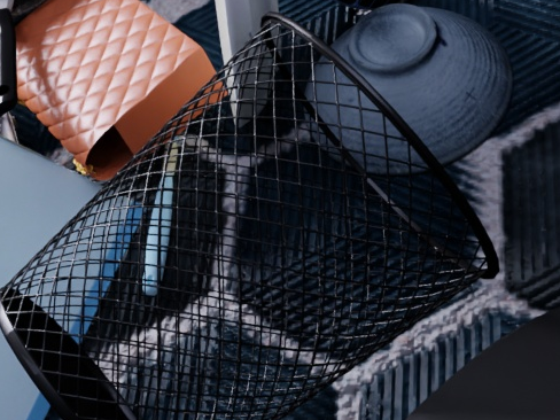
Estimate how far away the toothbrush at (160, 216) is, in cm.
70.7
